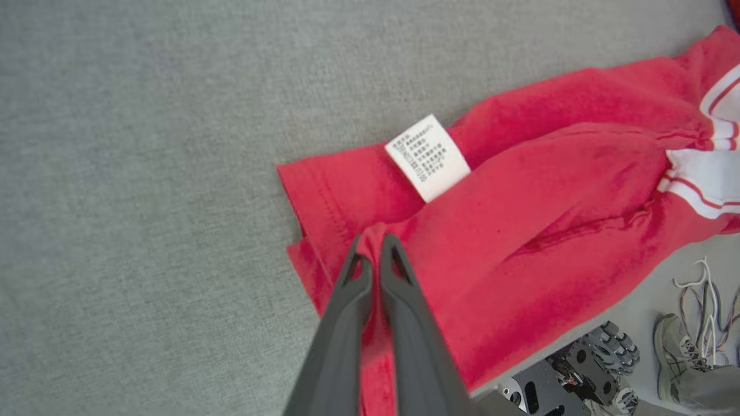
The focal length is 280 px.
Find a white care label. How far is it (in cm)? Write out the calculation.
Position in the image: (427, 156)
Endpoints: (405, 175), (453, 140)
Span in the image = sqrt((453 - 405)**2 + (175 - 140)**2) = 59 px
Physical span ~ 3.1 cm
Distance from the camera = focal length * physical span / span in the image = 280 * 3.1 / 59 = 14.7 cm
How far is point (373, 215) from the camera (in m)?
0.132
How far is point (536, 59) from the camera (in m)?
0.169
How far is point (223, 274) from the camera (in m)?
0.128
